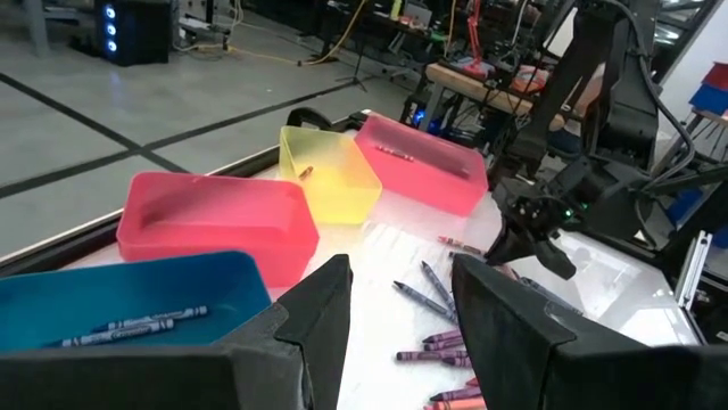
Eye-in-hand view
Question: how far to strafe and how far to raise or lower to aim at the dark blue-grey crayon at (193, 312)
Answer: Move 17 cm to the left and 15 cm down.

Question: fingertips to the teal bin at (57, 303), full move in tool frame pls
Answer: Head 24 cm to the left, 11 cm down and 14 cm forward.

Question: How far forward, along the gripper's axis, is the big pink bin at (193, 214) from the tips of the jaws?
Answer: Roughly 31 cm.

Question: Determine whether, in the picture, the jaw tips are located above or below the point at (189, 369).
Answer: The jaw tips appear above the point at (189, 369) in the picture.

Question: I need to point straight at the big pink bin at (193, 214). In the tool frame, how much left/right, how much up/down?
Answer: To line the gripper up with the big pink bin at (193, 214) in its own frame, it should move 22 cm to the left and 10 cm down.

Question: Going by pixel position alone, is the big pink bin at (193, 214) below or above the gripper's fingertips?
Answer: The big pink bin at (193, 214) appears above the gripper's fingertips in the image.

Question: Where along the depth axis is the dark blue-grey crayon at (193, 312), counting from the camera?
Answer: Maybe 34 cm.

